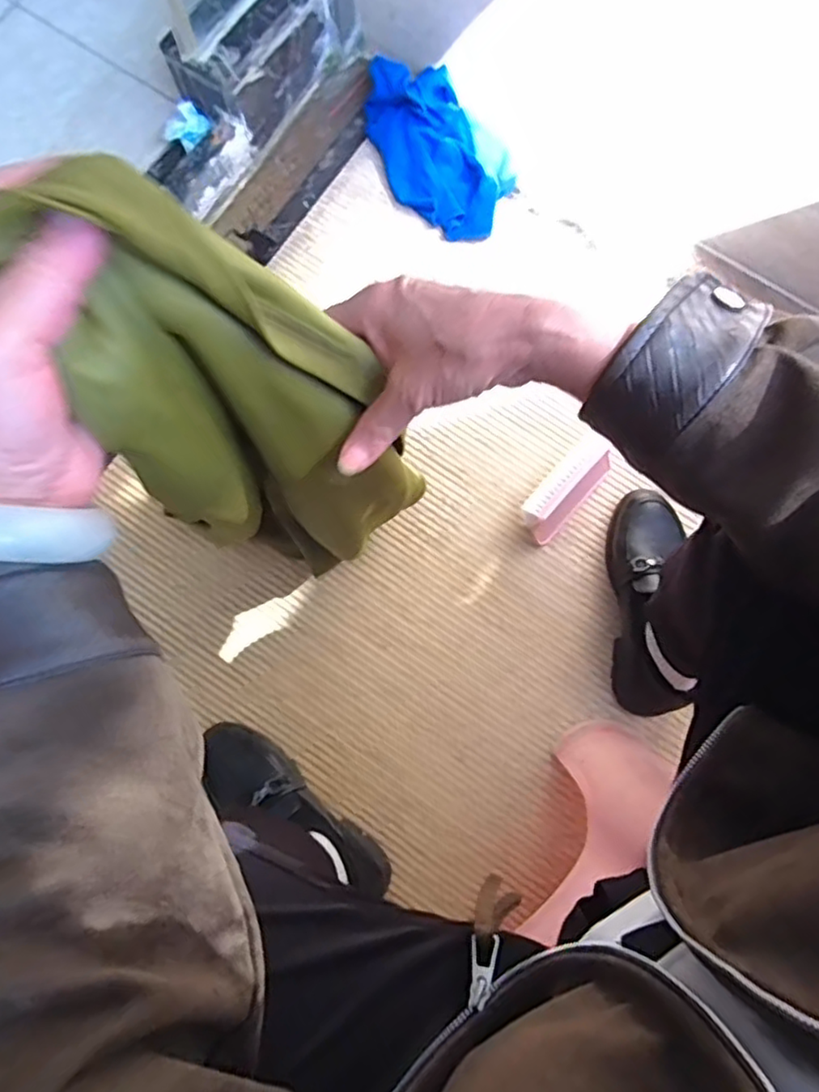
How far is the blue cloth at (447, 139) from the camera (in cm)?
81.5
